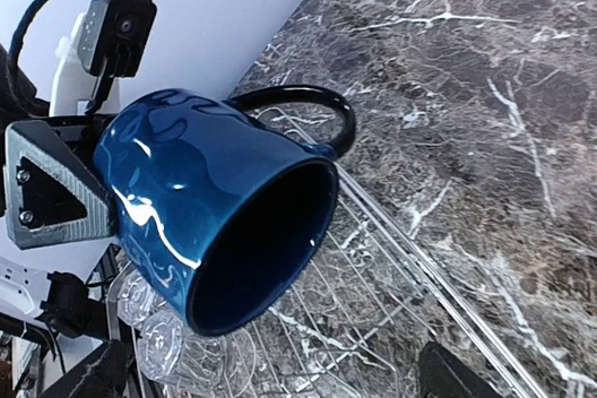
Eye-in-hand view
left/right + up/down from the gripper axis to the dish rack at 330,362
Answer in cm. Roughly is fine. Move the gripper 5 cm right and 21 cm down.
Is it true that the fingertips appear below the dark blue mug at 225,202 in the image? Yes.
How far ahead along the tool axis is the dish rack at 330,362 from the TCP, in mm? Something like 155 mm.
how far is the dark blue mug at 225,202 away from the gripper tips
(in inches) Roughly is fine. The gap is 2 in.
